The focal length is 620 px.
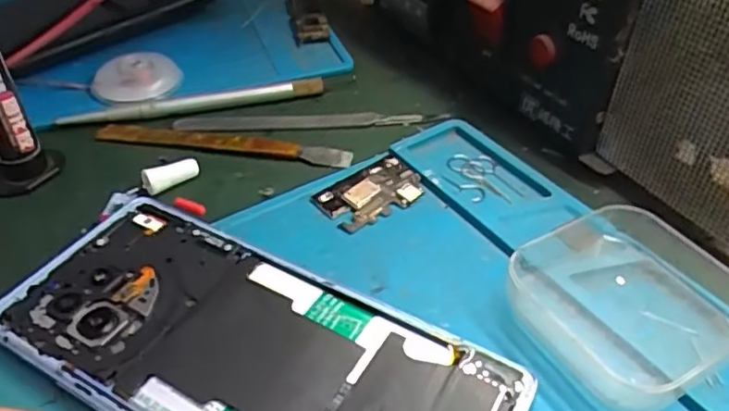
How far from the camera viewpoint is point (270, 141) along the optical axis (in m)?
0.282

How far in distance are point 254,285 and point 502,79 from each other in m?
0.151

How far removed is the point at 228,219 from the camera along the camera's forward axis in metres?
0.242

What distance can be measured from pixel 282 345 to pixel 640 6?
169 mm

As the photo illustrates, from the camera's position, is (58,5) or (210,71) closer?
(58,5)

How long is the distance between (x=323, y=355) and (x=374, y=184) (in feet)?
0.291

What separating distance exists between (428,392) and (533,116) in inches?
5.68

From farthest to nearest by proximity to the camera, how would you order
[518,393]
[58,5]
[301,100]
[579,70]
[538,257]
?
[58,5], [301,100], [579,70], [538,257], [518,393]

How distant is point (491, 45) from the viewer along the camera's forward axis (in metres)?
0.283

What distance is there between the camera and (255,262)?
21.8 centimetres

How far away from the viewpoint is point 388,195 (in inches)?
9.98

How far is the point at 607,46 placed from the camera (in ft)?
0.756

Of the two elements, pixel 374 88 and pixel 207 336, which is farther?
pixel 374 88

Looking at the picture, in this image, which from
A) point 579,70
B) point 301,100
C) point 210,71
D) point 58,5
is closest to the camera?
point 579,70

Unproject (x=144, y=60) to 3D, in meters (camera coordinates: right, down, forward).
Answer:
(-0.113, -0.074, 0.320)

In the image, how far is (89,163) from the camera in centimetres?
28.5

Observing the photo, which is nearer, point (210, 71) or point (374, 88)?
point (374, 88)

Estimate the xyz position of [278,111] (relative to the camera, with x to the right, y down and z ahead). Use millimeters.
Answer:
(-43, -46, 308)

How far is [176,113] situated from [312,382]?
17.3cm

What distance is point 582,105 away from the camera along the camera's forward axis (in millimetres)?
250

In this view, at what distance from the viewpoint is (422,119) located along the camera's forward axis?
0.983ft

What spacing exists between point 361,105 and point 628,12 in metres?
0.129

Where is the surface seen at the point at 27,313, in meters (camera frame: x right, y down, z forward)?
(-0.110, 0.035, 0.203)
